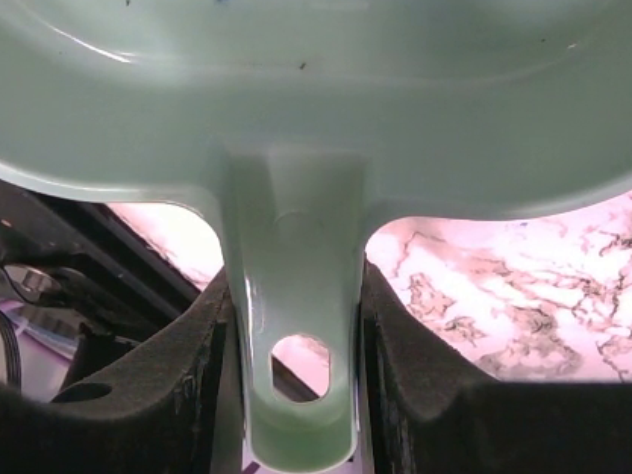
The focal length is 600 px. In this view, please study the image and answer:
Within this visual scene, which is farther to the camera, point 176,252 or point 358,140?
point 176,252

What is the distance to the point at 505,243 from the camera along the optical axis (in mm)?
199

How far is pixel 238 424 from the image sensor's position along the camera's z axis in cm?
12.2

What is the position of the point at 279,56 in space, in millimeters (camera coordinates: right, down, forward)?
(-7, -36, 117)

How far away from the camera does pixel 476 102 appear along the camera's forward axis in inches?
4.44

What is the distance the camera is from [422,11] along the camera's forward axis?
0.108 meters

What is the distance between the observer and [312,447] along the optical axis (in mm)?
135

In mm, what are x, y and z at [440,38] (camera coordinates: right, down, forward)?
(24, -38, 111)

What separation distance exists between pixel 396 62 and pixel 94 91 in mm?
59

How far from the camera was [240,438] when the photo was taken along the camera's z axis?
0.402 ft

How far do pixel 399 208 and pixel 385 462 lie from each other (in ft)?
0.137

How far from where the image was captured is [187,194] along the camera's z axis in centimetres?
10.0

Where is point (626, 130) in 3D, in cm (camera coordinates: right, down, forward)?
(5.1, -1.7, 9.5)

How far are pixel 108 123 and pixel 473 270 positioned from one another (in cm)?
15.1

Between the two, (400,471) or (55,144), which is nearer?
(400,471)

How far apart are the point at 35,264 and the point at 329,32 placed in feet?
0.805

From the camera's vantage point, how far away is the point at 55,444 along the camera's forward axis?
0.149 ft

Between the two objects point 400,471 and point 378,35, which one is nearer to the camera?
point 400,471

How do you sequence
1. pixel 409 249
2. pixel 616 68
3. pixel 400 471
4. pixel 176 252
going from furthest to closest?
pixel 176 252 > pixel 409 249 > pixel 616 68 > pixel 400 471

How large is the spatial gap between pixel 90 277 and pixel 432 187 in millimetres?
243

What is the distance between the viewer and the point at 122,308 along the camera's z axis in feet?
1.096

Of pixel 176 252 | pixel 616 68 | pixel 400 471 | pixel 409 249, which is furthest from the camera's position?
pixel 176 252

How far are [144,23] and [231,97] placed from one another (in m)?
0.022
